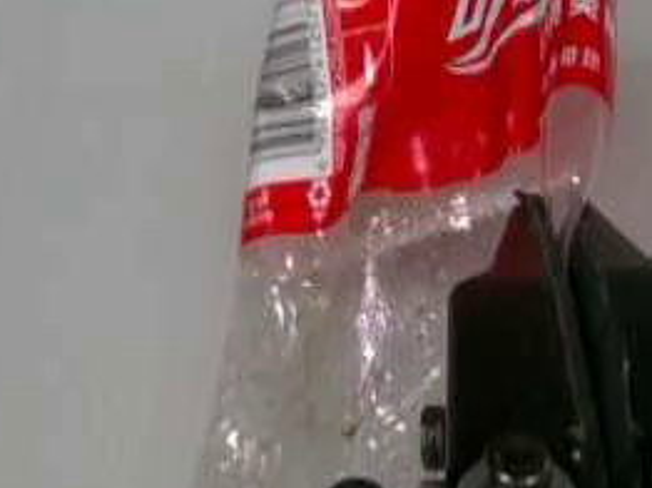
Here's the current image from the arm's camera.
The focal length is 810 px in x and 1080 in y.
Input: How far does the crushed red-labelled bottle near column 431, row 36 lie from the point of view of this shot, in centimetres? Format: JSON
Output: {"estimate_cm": 14.9}
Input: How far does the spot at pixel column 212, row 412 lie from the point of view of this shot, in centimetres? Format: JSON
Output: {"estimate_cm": 15.9}
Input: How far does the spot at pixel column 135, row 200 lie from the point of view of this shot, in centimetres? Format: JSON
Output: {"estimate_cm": 19.6}
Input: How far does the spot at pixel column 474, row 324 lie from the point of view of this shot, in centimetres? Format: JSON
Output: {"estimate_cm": 10.5}
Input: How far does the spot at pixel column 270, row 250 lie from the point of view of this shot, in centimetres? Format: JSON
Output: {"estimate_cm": 15.7}
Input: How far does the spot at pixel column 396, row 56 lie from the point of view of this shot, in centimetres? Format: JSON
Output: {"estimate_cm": 15.1}
